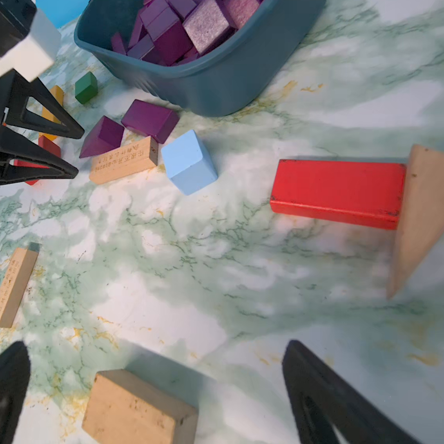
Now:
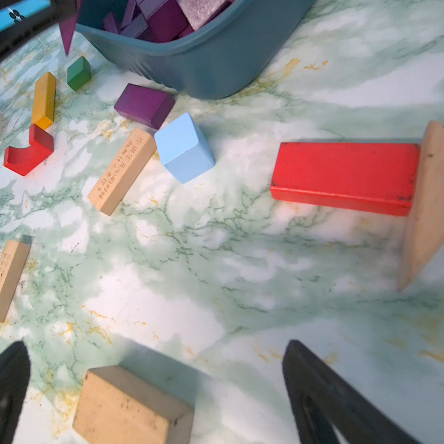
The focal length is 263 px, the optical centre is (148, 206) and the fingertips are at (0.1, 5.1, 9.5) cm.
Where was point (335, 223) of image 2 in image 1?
[330, 235]
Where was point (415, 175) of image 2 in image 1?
[402, 192]
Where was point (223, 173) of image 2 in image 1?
[225, 186]
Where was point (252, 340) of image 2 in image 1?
[254, 345]
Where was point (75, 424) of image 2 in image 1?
[84, 425]
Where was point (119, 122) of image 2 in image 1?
[125, 136]
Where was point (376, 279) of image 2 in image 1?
[368, 288]
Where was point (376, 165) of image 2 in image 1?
[366, 182]
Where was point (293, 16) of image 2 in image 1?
[291, 42]
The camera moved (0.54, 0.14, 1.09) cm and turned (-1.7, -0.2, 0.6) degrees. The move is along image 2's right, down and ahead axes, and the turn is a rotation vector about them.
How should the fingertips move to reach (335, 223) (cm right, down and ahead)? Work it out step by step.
Same point in image 1: (330, 235)
Lens distortion: small
With the camera's turn undone = (330, 235) rotated by (1.7, 0.2, -0.6) degrees = (331, 225)
Shift in x = 331 - 335 = -4 px, too small to triangulate
Estimated depth: about 14.1 cm
Right of the camera = (x - centre x) * depth / focal length = (335 - 148) * 14.1 / 263 = 10.0 cm
Down from the camera = (y - centre y) * depth / focal length = (223 - 206) * 14.1 / 263 = 0.9 cm
Offset = (right, down, depth) - fingertips = (10.0, 0.9, 14.1) - (0.1, 5.1, 9.5) = (9.9, -4.2, 4.6) cm
Is that point where the fingertips would close? no
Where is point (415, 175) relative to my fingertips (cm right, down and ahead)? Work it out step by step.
Same point in image 1: (402, 192)
Lens distortion: small
With the camera's turn undone = (402, 192) rotated by (1.7, 0.2, -0.6) degrees = (404, 181)
Shift in x = 404 - 415 = -11 px
Pixels from centre = 404 - 148 = 256 px
Depth = (focal length * move right - pixels from centre * move ahead) / shift = (263 * 0.54 - 256 * 1.09) / (-11) = (142.02 - 279.04) / (-11) = -137.02 / (-11) = 12.5 cm
Right of the camera = (x - centre x) * depth / focal length = (415 - 148) * 12.5 / 263 = 12.7 cm
Down from the camera = (y - centre y) * depth / focal length = (175 - 206) * 12.5 / 263 = -1.5 cm
Offset = (right, down, depth) - fingertips = (12.7, -1.5, 12.5) - (0.1, 5.1, 9.5) = (12.6, -6.6, 3.0) cm
Is that point where the fingertips would close? no
